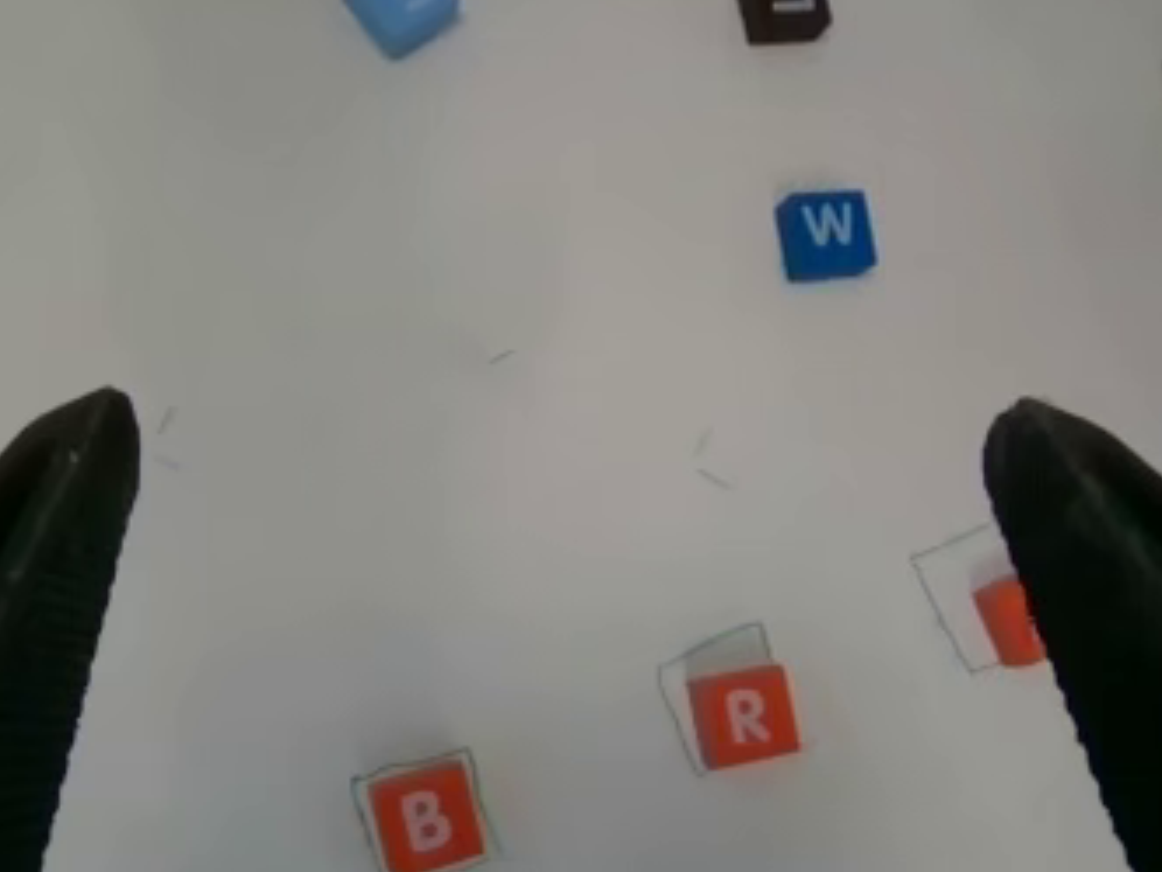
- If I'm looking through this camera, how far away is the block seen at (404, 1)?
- 39.1 cm
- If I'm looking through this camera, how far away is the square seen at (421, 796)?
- 34.8 cm
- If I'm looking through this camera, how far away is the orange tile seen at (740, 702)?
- 37.3 cm
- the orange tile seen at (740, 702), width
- 3.2 cm
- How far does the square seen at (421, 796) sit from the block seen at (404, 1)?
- 26.7 cm
